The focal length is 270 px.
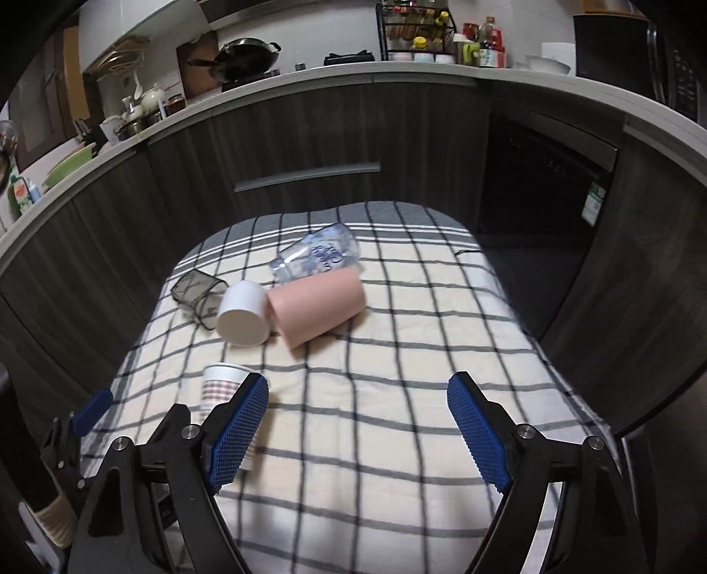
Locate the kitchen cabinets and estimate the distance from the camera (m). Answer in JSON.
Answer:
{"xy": [309, 128], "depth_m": 0.810}

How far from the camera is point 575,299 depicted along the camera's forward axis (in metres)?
0.472

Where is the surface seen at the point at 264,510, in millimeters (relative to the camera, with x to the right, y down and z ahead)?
(-87, 193, 189)

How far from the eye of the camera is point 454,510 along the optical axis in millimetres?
175

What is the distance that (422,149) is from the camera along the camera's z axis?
0.863m

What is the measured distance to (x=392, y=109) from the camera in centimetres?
75.9

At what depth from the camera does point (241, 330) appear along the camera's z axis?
309 mm

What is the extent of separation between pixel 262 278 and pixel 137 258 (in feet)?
2.786

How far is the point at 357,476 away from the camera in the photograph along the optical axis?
213mm

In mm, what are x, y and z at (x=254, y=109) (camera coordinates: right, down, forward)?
(-370, -689, 734)

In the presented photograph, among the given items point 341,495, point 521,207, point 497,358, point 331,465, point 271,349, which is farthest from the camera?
point 521,207

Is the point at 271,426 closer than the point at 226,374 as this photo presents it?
No

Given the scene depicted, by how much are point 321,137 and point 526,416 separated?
984 millimetres

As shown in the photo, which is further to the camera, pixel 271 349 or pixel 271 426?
pixel 271 349

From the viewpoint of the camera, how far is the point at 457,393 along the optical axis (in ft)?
0.342

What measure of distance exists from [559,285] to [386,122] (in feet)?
2.475

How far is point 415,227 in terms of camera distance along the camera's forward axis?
1.586 ft

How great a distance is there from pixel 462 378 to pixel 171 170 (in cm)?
128.0
